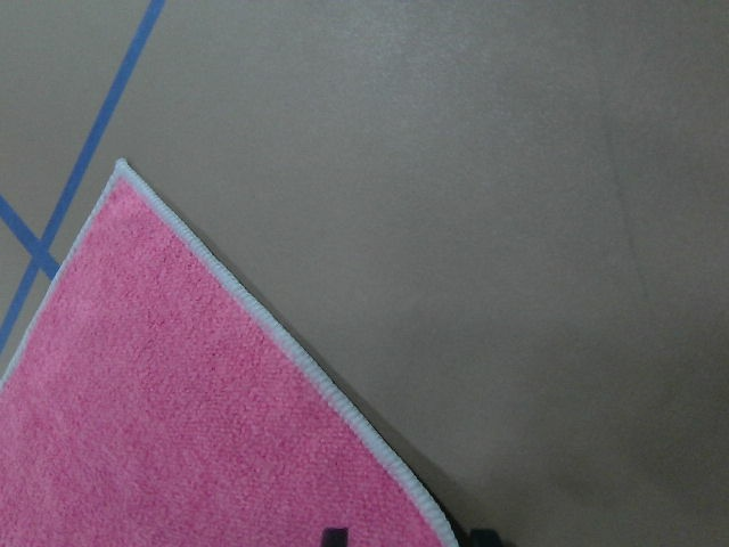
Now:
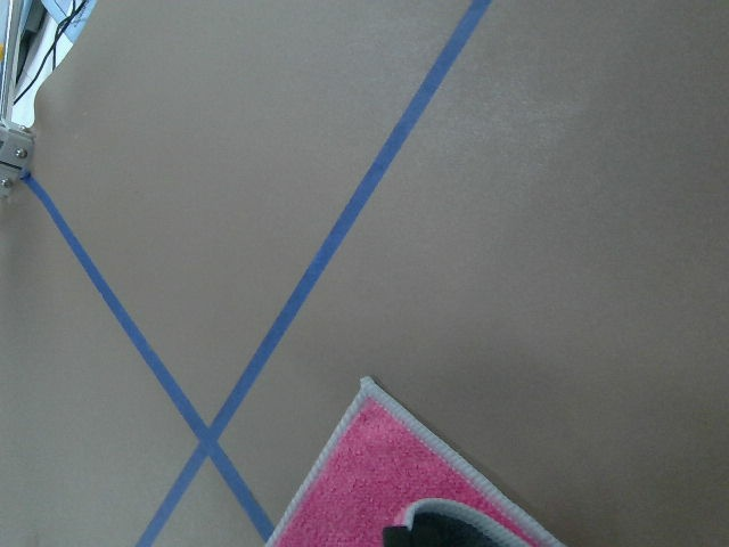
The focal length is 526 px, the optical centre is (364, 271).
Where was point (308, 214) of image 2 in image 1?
out of view
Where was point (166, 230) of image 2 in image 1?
out of view
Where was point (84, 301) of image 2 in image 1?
out of view
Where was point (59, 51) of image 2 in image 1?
out of view
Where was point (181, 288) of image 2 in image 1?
[11, 105]
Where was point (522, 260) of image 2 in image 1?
out of view
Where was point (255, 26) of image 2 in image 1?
out of view
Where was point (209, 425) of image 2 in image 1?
[41, 238]
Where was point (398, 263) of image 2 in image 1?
[216, 19]
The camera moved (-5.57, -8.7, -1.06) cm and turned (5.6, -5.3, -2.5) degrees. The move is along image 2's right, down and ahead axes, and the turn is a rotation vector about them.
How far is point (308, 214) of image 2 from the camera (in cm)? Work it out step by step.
In image 1: out of view, so can't triangulate
Estimated depth ≈ 29.8 cm
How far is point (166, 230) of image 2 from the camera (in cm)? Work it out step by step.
In image 1: out of view, so can't triangulate
Estimated depth ≈ 37.0 cm
